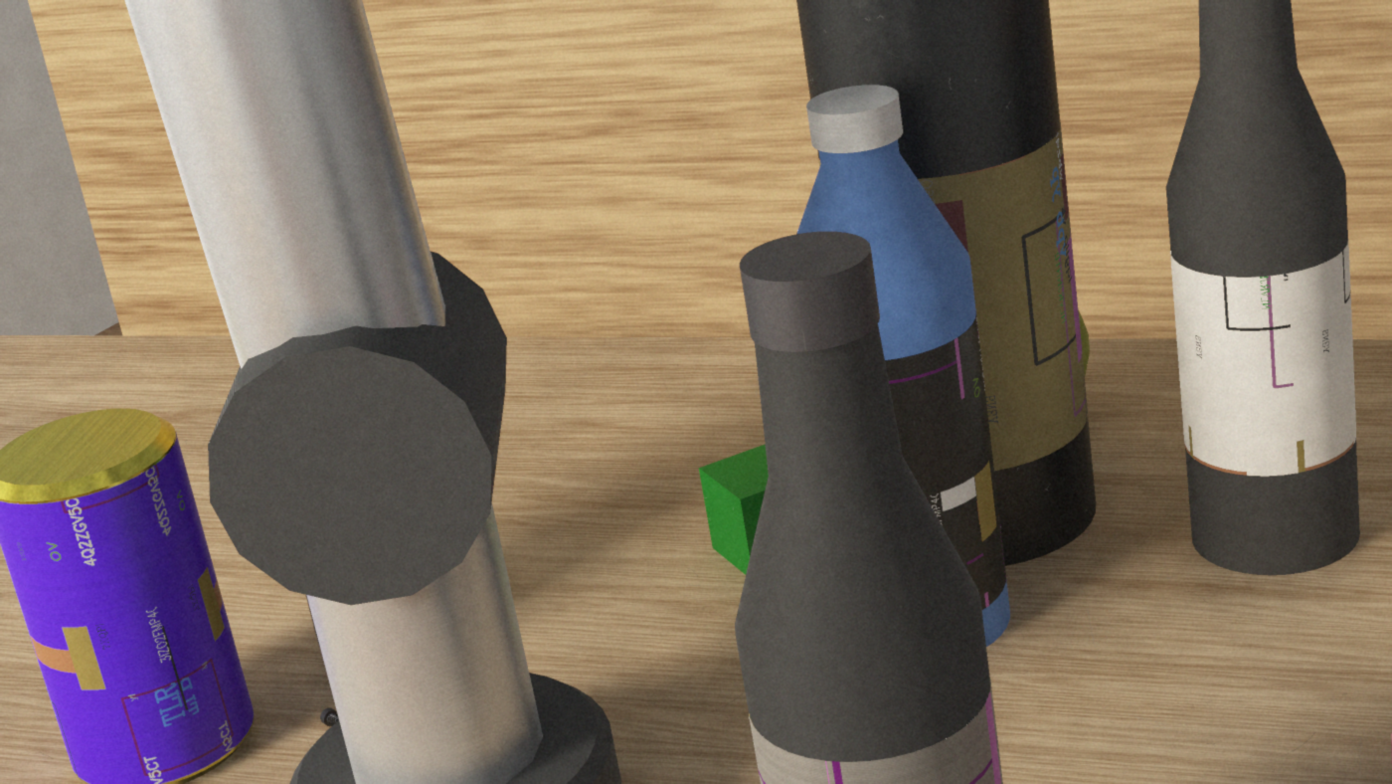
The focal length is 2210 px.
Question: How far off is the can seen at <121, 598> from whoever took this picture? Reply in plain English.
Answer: 0.741 m from the camera.

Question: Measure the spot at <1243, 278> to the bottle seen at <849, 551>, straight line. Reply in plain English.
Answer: Approximately 0.289 m.

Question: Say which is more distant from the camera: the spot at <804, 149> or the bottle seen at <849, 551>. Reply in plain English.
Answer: The spot at <804, 149> lies farther out.

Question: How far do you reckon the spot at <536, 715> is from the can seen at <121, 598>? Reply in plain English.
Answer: About 0.152 m.

